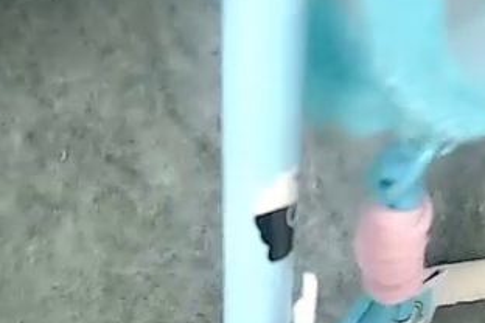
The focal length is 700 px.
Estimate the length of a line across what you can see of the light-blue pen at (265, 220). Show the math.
True size ≈ 1.1 cm
Edge pixels: (223, 221), (293, 220)
Apparent size = √((293 − 223)² + (221 − 220)²) = 70 px
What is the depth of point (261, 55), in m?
0.096
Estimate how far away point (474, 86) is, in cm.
10.9
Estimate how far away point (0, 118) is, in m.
0.191
